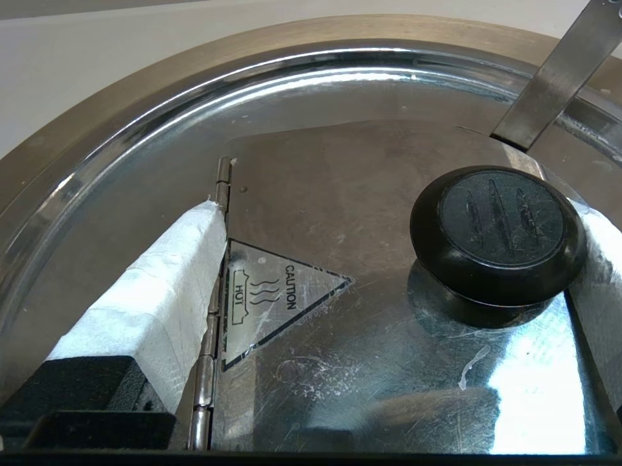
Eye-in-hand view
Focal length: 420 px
- Tell me the distance from the viewpoint to point 73,33. Measure in millimeters. Return JSON.
- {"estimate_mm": 246}
- Tell me the distance from the viewpoint to point 598,242. Measure in millimeters. Return JSON.
- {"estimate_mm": 98}
- Tell me the distance from the viewpoint to point 490,35. Measure in millimeters. Return JSON.
- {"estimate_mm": 187}
- Tell me the distance from the viewpoint to point 564,155. Measure in millimeters. Return JSON.
- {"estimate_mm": 151}
- Tell me the distance from the viewpoint to point 257,109. Measure in millimeters. Return JSON.
- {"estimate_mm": 177}
- Tell me the distance from the viewpoint to point 155,139. Measure in millimeters. Return JSON.
- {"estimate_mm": 165}
- How much distance lies between point 490,35 and point 257,109, point to point? Measure in millimeters. Return JSON.
- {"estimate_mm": 111}
- What's the z-distance of point 238,95 from the camera? Measure in millimeters. Return JSON.
- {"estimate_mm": 182}
